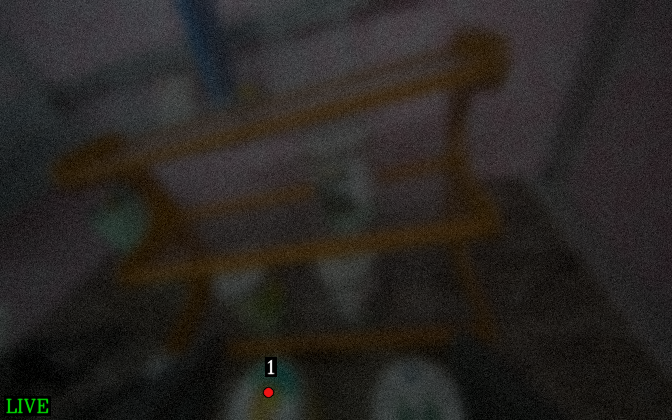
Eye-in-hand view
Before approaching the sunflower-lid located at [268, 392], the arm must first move 71mm left and 189mm down.
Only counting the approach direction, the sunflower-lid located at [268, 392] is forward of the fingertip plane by 82mm.
